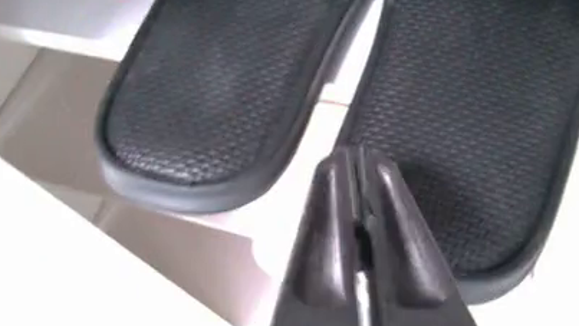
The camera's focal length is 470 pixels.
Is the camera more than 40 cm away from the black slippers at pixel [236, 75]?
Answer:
No.
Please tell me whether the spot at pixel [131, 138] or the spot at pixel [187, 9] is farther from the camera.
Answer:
The spot at pixel [187, 9] is more distant.
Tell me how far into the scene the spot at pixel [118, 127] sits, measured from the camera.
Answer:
It's about 22.1 cm away.
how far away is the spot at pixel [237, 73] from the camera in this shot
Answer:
It's roughly 22.9 cm from the lens.
